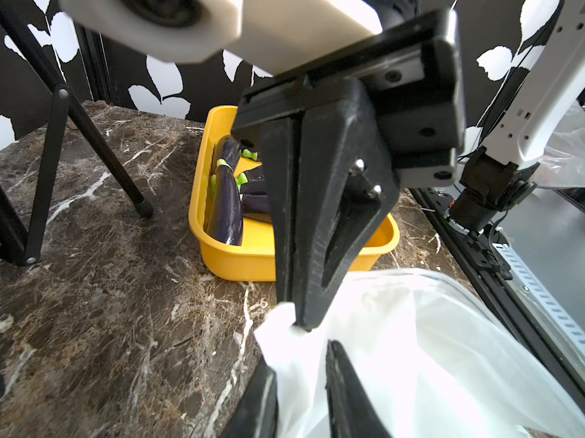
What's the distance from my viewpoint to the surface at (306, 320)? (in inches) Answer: 3.7in
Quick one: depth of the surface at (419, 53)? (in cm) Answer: 7.5cm
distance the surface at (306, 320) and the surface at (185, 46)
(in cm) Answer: 8.8cm
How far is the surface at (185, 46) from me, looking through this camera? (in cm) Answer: 5.9cm
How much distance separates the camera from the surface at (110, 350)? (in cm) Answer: 22.2cm
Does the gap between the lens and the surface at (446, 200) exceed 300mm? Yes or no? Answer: Yes
